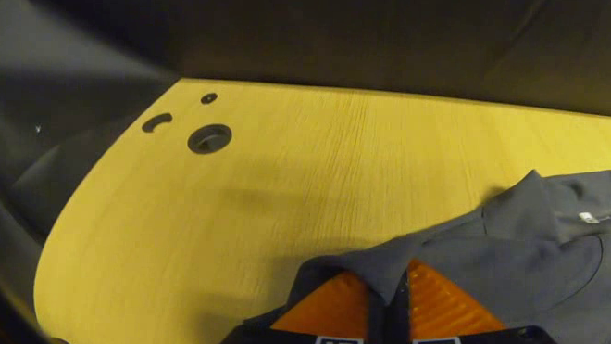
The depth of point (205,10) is 10.9 in.
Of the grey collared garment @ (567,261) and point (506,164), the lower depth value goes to the grey collared garment @ (567,261).
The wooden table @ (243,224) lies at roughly 10.0 in from the camera.
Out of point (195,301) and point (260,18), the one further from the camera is point (260,18).
